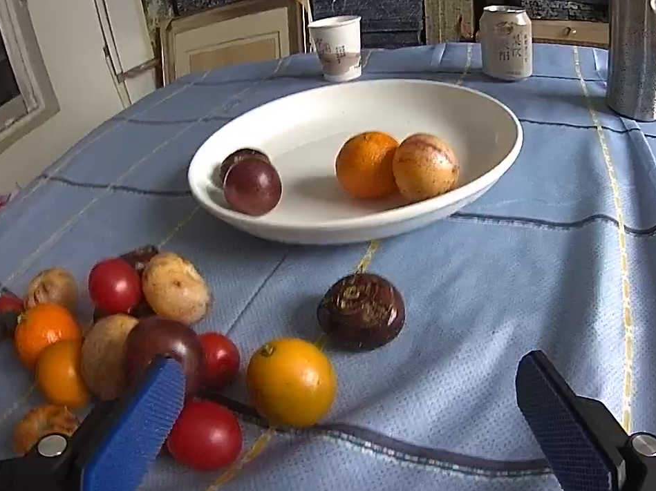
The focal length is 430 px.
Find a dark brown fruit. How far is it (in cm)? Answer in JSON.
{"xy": [362, 311], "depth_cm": 19.5}
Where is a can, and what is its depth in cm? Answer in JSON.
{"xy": [504, 27], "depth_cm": 43.6}
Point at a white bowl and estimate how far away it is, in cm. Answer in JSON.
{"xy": [301, 130], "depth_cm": 40.1}
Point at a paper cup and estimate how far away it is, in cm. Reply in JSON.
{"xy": [335, 36], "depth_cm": 52.0}
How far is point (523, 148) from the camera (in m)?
0.337
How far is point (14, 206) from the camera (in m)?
0.419
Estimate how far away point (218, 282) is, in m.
0.256
